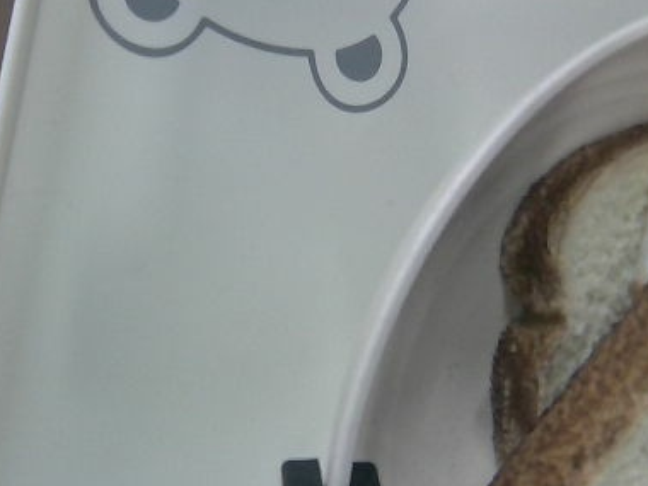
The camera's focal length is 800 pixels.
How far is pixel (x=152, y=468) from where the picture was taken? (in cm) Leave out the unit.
24.6

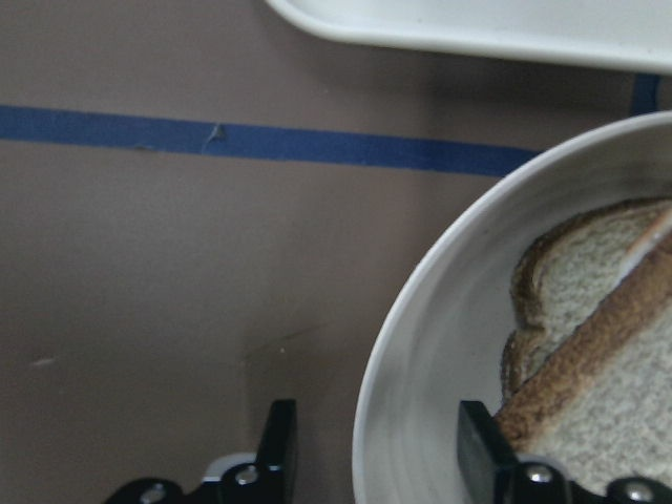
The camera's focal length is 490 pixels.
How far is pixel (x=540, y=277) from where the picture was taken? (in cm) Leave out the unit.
16.3

